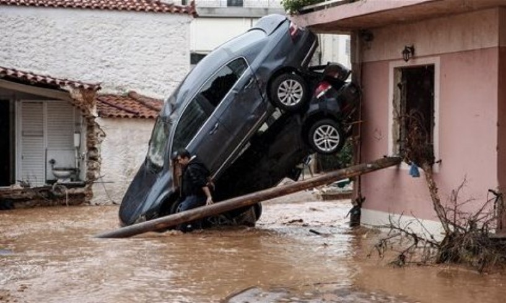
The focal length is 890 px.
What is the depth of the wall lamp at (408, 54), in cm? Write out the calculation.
Edge pixels: (406, 45), (406, 62)
True size ≈ 26.0 cm
Size in pixels = 62 - 45 = 17 px
Distance from the camera = focal length * true size / size in pixels = 890 * 26.0 / 17 = 1361.2 cm
